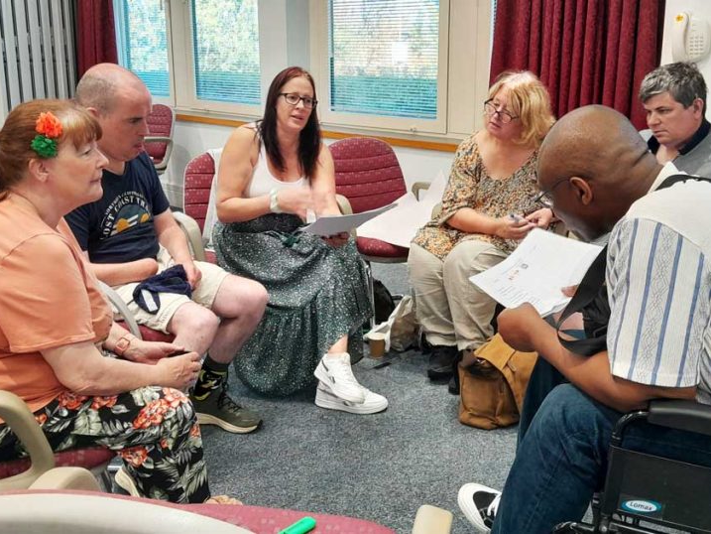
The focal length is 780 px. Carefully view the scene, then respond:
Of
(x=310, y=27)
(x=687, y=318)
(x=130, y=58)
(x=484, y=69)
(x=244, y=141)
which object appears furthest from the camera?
(x=130, y=58)

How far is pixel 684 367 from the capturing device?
121 cm

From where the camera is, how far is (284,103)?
2794 mm

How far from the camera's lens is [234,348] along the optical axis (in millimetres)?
2539

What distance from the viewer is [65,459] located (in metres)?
1.60

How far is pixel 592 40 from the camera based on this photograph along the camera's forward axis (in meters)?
3.58

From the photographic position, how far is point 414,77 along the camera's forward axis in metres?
4.62

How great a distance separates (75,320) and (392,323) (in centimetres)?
183

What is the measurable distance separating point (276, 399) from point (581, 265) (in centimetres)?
124

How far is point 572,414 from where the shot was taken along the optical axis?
138 cm

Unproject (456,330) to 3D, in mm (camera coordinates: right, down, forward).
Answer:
(370, 230, 2828)

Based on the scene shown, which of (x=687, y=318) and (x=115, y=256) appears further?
(x=115, y=256)

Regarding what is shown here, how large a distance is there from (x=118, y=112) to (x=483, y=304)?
4.56ft

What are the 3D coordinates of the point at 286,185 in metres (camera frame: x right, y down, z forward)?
(-0.25, -0.30, 2.83)

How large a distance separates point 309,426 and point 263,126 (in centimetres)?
108

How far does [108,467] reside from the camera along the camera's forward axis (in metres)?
1.87

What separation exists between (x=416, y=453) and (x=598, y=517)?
3.57 ft

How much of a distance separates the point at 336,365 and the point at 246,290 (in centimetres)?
45

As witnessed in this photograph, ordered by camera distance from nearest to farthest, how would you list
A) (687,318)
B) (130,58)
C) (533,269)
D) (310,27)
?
(687,318)
(533,269)
(310,27)
(130,58)

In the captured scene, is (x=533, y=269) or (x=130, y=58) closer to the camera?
(x=533, y=269)

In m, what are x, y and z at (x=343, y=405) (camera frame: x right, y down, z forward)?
(-0.04, 0.48, 2.70)

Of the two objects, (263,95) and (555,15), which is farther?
(263,95)

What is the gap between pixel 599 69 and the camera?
3.64 meters
